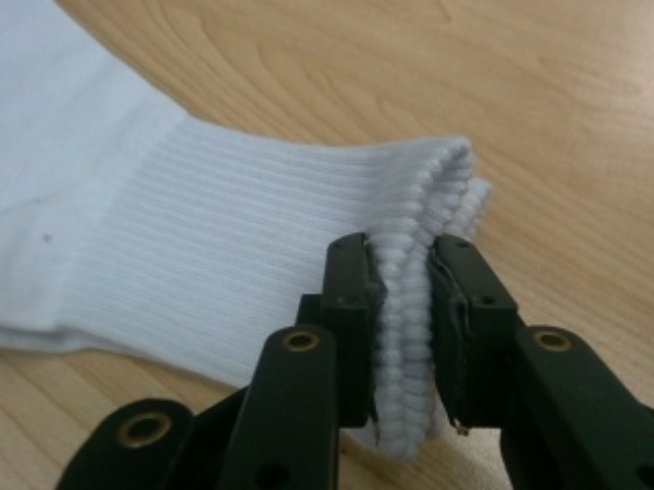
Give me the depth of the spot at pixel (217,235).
11.7 centimetres.

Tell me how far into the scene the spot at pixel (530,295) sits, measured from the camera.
12.1 centimetres.

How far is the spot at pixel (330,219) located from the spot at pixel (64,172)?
7.7 centimetres.

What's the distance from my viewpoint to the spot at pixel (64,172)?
13.1 centimetres.

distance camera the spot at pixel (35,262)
10.9 centimetres.

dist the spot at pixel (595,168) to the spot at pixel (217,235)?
11.8 centimetres.

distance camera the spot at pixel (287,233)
11.7 centimetres.

